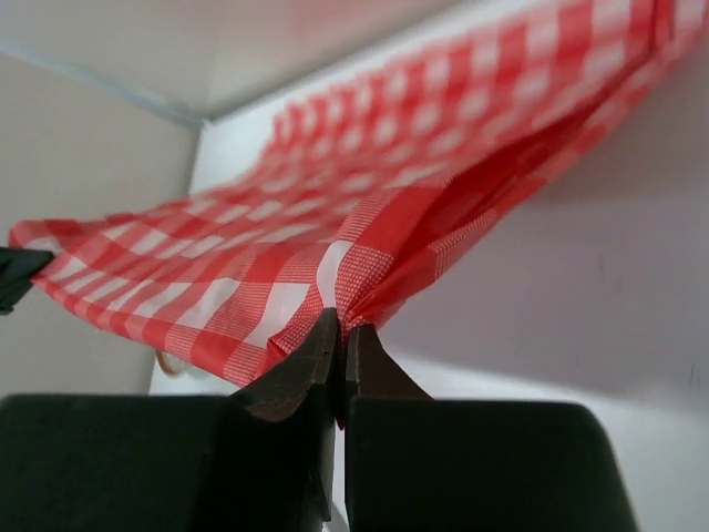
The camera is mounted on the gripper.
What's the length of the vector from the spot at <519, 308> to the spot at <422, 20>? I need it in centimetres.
36.5 cm

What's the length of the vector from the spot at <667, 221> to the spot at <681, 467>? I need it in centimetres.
15.9 cm

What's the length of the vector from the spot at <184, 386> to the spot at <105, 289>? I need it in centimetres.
46.1 cm

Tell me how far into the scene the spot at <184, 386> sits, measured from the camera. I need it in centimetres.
75.6 cm

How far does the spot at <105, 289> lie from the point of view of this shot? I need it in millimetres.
351 mm

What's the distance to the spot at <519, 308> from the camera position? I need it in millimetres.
358 mm

